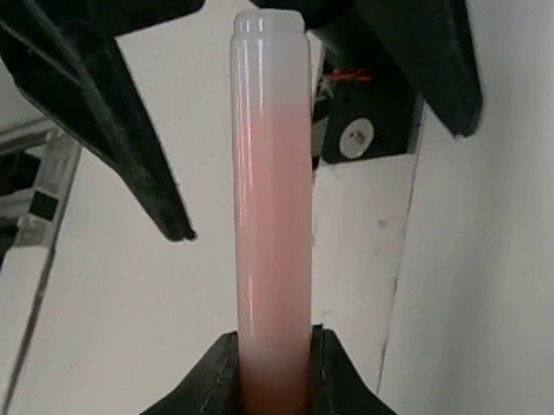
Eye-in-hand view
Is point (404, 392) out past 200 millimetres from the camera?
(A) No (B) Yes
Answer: (B)
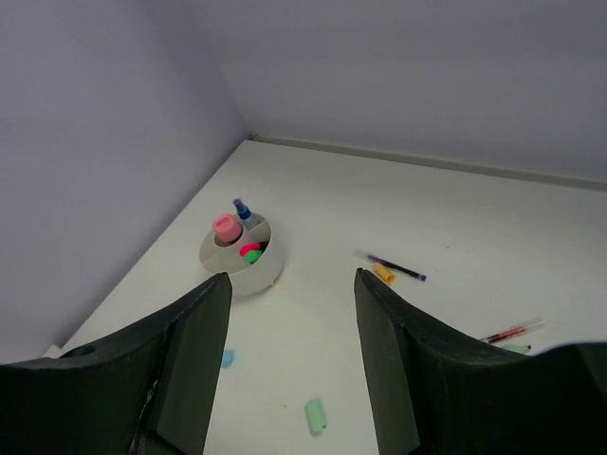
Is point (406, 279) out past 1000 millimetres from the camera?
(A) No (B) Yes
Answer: (A)
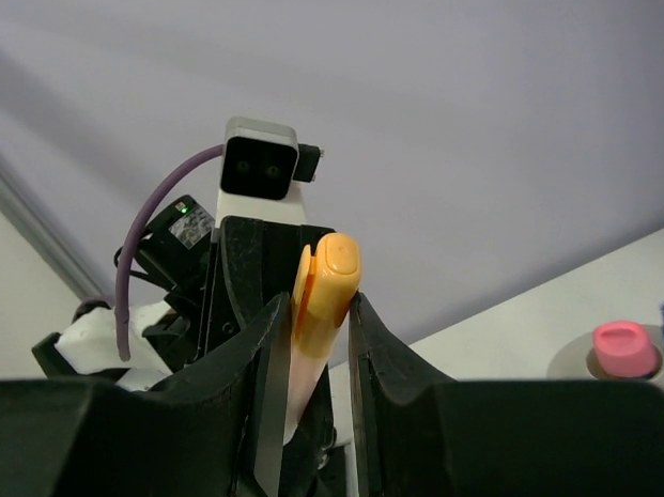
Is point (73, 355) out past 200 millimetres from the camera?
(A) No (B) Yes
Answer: (B)
